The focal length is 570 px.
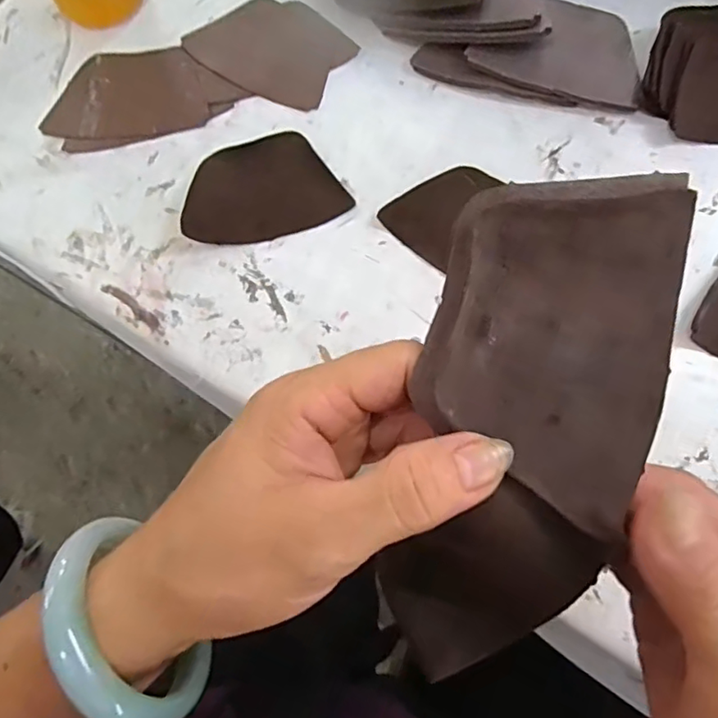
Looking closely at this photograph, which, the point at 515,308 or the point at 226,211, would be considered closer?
the point at 515,308

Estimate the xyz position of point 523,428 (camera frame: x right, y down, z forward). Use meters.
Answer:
(0.049, 0.021, 0.168)

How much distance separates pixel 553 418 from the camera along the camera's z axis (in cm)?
16.9

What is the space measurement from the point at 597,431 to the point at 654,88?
0.292 meters

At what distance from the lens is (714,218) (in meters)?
0.335

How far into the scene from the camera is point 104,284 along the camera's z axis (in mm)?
376

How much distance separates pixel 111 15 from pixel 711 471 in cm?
51.5

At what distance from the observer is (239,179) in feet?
1.233

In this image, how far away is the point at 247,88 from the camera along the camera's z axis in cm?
40.6

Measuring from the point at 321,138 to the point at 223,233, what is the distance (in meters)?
0.094

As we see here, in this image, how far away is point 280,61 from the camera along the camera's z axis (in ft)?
1.344

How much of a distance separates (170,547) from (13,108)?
394mm

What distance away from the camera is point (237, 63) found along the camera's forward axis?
1.349ft

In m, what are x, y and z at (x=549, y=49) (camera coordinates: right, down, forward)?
(0.132, -0.215, 0.371)

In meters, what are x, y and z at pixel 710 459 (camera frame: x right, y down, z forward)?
(0.193, 0.055, 0.300)

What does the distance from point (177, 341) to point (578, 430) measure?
0.865 ft

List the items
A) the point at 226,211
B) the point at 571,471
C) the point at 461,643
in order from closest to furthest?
the point at 571,471 < the point at 461,643 < the point at 226,211

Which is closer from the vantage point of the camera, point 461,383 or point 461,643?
point 461,383

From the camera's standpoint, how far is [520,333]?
17.1 centimetres

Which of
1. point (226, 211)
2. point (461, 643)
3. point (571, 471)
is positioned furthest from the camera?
point (226, 211)

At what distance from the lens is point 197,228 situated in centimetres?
36.4

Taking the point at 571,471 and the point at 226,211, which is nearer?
the point at 571,471

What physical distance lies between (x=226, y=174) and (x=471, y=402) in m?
0.277
